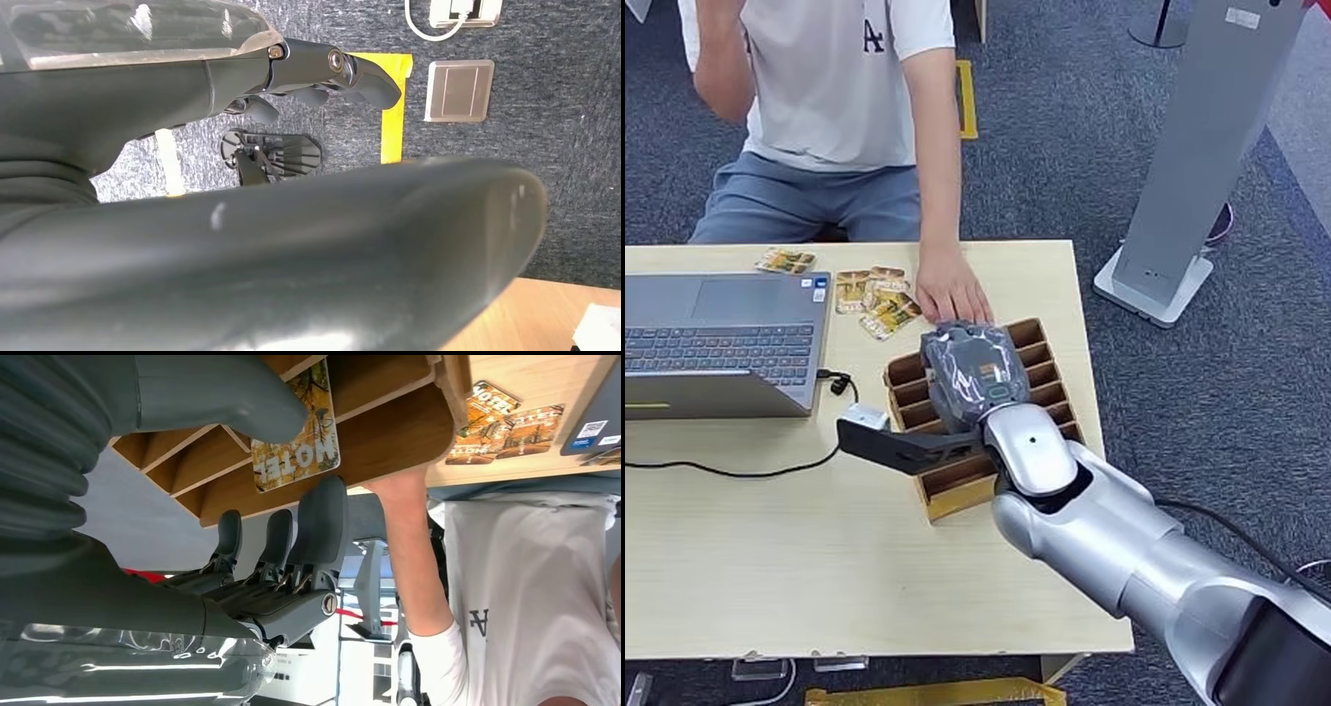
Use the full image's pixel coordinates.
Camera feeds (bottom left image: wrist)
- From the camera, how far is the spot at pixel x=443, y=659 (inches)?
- It's roughly 20.9 in from the lens.
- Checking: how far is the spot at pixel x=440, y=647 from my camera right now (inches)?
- I'd estimate 20.6 in.
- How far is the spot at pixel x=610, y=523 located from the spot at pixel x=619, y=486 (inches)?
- The distance is about 2.4 in.
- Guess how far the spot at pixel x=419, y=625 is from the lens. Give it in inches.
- Roughly 20.2 in.
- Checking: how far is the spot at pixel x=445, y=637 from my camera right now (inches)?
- Its depth is about 20.5 in.
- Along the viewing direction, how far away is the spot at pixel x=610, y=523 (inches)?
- 21.0 in or so.
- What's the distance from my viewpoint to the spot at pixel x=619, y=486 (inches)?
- 20.7 in, roughly.
